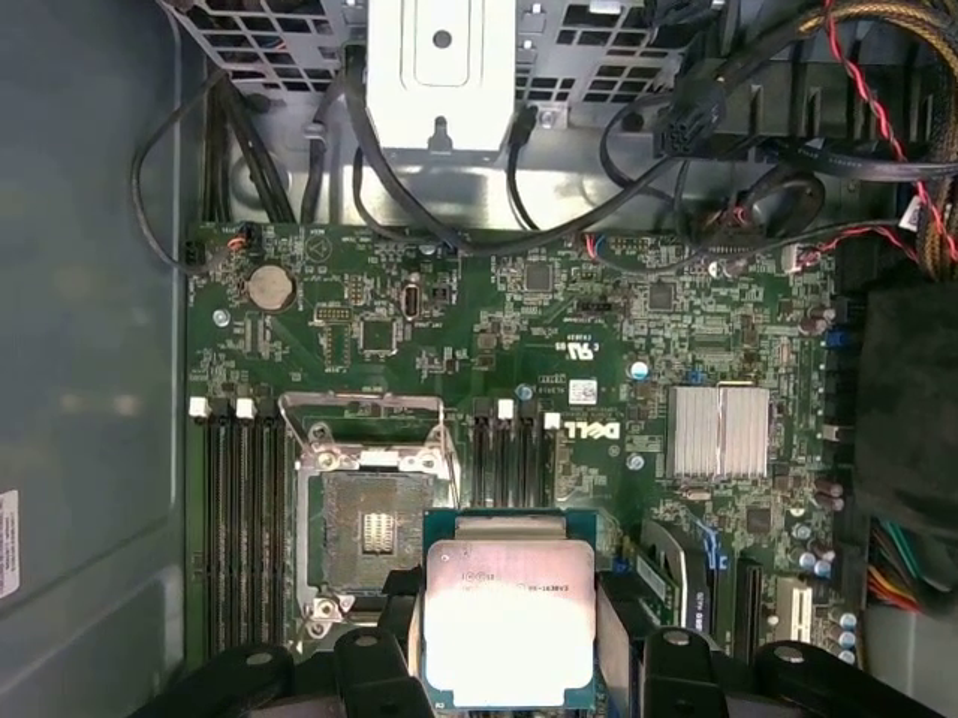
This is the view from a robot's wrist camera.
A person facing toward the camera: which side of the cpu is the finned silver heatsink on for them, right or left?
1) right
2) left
2

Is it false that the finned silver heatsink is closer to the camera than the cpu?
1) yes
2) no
1

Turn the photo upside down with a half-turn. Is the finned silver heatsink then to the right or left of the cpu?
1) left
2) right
1

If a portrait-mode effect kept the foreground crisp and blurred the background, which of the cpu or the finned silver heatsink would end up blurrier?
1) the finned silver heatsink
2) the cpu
1

